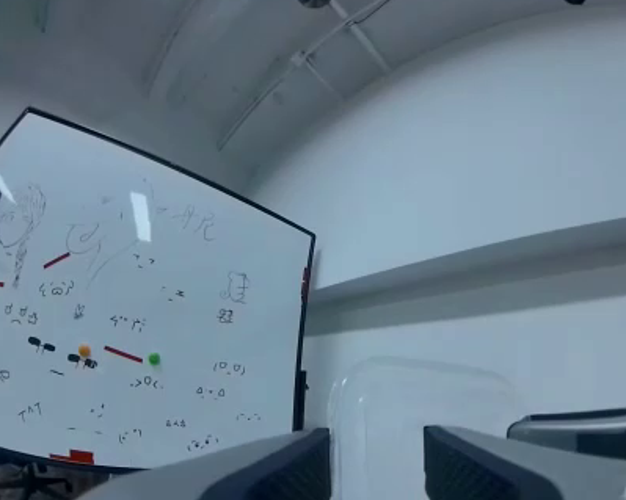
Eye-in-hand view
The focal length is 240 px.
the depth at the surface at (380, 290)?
It's about 88.7 centimeters away.
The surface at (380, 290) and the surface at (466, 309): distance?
Best guess: 35.2 centimeters.
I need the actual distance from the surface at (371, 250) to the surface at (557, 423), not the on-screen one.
That's roughly 76.6 centimeters.
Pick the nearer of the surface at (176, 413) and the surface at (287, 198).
Should be the surface at (176, 413).
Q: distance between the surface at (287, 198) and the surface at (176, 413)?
Around 131.8 centimeters.
